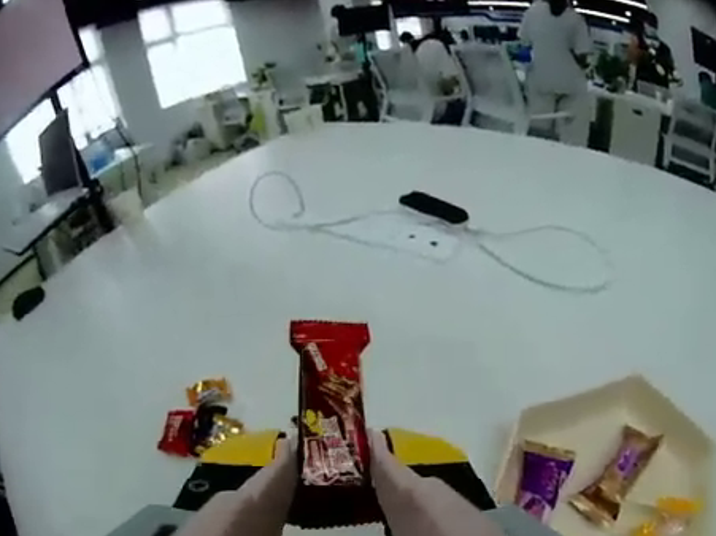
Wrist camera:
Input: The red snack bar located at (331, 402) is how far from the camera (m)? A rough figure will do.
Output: 0.1 m from the camera.
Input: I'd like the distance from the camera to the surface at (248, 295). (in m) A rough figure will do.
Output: The surface at (248, 295) sits about 0.4 m away.
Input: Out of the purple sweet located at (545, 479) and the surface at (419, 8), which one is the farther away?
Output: It would be the surface at (419, 8).
